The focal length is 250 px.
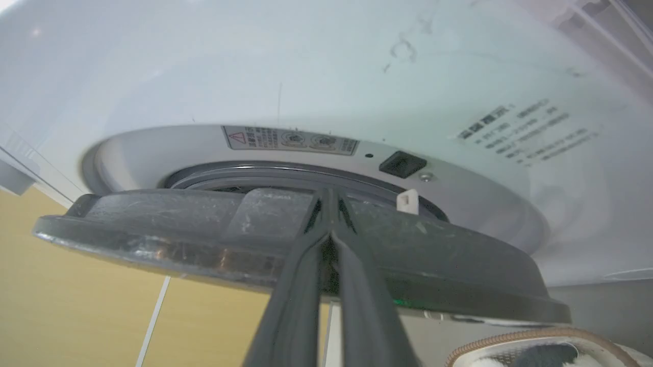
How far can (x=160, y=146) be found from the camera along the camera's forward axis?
0.169 meters

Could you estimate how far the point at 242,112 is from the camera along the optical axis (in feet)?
0.337

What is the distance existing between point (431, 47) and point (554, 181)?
11.0 centimetres

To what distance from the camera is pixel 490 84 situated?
79 mm

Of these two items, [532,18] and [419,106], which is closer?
[532,18]

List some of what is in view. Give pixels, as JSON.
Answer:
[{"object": "door", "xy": [153, 235]}]

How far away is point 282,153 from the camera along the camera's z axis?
0.535 feet

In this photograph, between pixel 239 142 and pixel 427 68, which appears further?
pixel 239 142

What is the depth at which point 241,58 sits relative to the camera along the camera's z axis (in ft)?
0.260

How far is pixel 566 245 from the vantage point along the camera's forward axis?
213 mm

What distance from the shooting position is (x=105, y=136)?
131 millimetres

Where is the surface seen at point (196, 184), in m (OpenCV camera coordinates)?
(-0.107, 0.003, 0.205)

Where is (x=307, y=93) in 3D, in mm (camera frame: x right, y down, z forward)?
(-7, -31, 90)

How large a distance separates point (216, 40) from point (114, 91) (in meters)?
0.058

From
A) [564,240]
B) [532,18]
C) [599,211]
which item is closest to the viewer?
[532,18]

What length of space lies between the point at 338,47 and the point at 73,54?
0.093m

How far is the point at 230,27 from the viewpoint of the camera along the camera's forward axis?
0.230 ft
